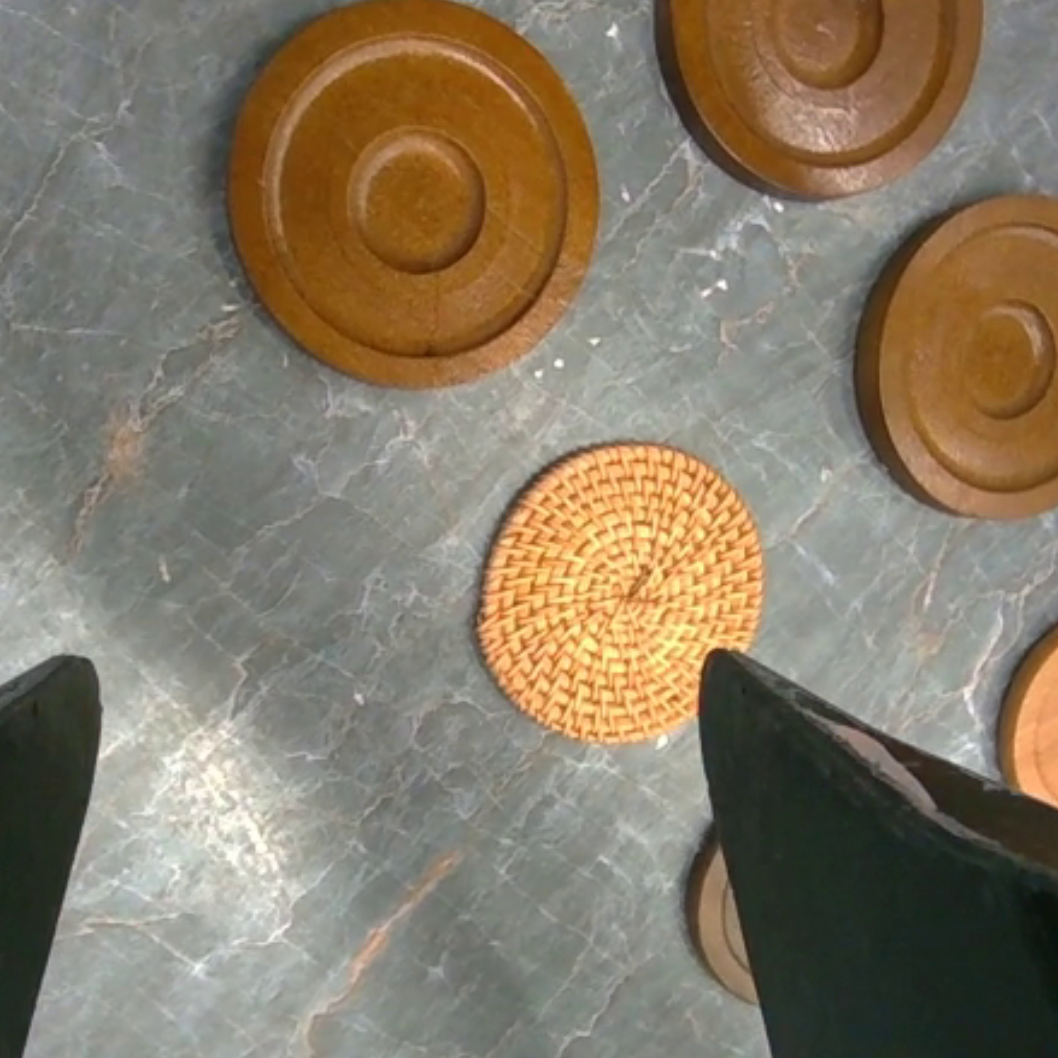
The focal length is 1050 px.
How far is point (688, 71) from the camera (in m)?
0.311
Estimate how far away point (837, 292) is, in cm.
34.5
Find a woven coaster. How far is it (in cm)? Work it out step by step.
Location: (620, 579)
Edges: (521, 705), (716, 476)
Size in pixels = √((716 − 521)² + (705 − 476)²) = 301 px
True size ≈ 9.8 cm
Depth = focal length × true size / size in pixels = 1050 × 9.8 / 301 = 34.2 cm
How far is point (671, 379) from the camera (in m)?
0.336
